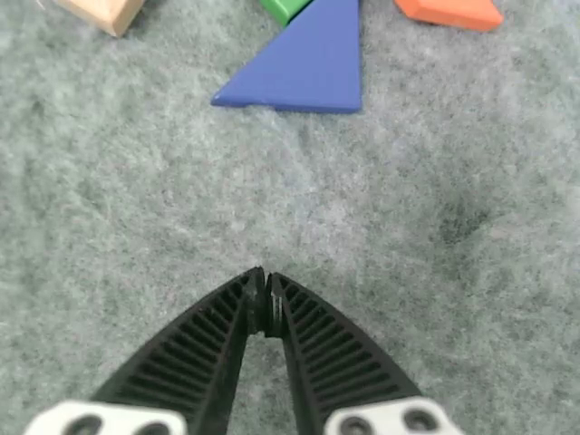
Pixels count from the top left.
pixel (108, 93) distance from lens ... 127 mm
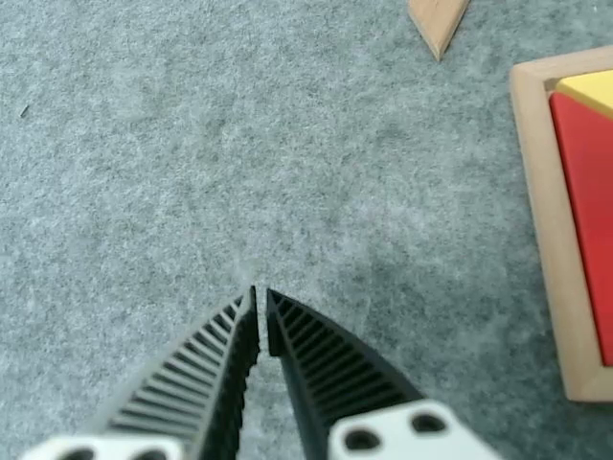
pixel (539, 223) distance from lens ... 148 mm
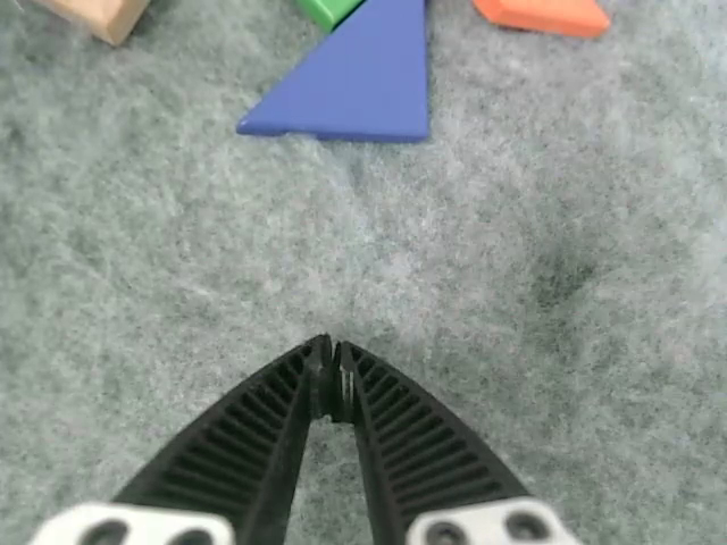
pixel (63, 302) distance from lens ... 123 mm
